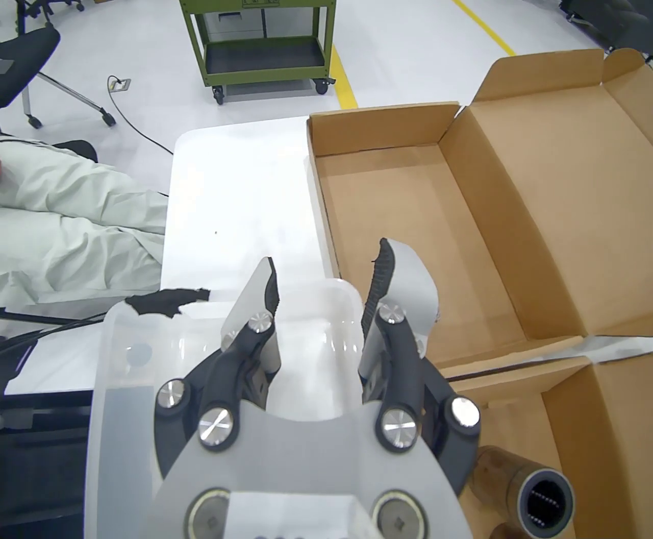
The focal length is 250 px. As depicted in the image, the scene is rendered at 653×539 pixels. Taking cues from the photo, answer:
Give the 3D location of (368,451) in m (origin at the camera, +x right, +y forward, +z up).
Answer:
(0.012, 0.054, -0.044)

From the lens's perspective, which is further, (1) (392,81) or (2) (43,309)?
(1) (392,81)

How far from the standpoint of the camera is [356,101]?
4.544 ft

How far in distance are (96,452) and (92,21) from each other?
3.055 meters

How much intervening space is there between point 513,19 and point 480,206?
304.5cm

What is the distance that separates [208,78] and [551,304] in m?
1.587

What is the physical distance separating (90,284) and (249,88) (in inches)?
54.35

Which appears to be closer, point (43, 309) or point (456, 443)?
point (456, 443)

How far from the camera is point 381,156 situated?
359mm

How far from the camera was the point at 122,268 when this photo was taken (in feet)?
1.654

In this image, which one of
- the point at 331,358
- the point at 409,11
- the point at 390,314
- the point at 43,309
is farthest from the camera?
the point at 409,11

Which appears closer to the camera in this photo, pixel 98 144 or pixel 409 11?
pixel 98 144

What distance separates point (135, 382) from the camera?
0.205m

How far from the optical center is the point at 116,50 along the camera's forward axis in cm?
153.2

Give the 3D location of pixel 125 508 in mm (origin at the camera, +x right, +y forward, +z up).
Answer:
(-146, 168, -194)

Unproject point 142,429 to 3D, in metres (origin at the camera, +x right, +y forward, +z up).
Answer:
(-0.154, 0.207, -0.152)

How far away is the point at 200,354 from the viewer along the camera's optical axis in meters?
0.262

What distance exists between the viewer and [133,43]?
1.571m

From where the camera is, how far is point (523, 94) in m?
0.295

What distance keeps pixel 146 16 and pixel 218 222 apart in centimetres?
260.8

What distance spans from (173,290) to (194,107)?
1.508m

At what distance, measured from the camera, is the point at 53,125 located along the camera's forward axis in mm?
1221

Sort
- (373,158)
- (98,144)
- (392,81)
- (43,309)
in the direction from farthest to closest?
1. (392,81)
2. (98,144)
3. (43,309)
4. (373,158)
